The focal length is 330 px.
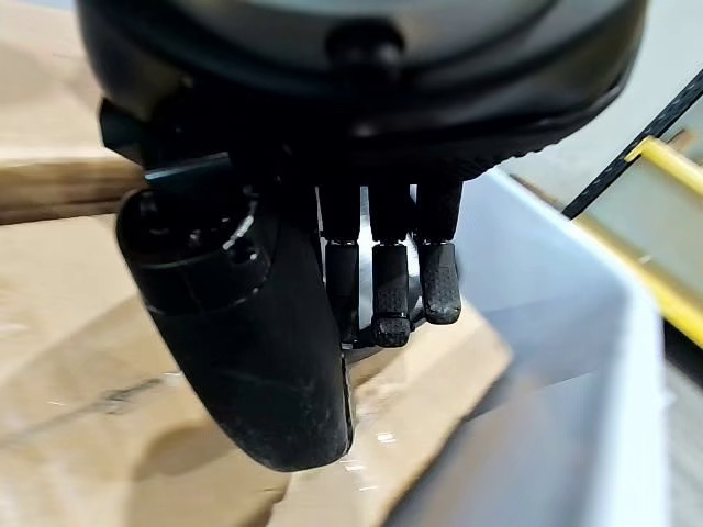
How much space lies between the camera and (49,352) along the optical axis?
0.366 ft

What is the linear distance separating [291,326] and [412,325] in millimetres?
80

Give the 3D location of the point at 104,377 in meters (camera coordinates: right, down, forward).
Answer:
(-0.083, 0.036, 0.113)

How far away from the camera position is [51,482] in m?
0.091

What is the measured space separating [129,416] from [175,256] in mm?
88

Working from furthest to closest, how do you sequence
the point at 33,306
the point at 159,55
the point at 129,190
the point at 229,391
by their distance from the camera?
1. the point at 129,190
2. the point at 33,306
3. the point at 229,391
4. the point at 159,55

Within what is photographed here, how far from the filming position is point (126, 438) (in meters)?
0.105

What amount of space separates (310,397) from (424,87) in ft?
0.211

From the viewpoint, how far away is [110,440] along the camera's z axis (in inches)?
4.05

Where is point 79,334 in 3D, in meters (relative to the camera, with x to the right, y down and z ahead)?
(-0.096, 0.023, 0.119)

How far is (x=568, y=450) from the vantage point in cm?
11.7

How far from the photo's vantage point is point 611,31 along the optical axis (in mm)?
48

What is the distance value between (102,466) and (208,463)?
29mm

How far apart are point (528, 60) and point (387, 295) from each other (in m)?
0.086

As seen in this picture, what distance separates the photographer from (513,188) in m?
0.218

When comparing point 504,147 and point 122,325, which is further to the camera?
point 122,325

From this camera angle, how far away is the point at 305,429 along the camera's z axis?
0.258ft

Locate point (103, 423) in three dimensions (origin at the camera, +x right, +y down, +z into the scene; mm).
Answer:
(-78, 48, 105)

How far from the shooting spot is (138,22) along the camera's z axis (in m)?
0.041

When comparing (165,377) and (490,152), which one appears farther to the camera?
(165,377)

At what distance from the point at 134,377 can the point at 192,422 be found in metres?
0.026

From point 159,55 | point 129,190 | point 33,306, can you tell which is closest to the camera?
point 159,55
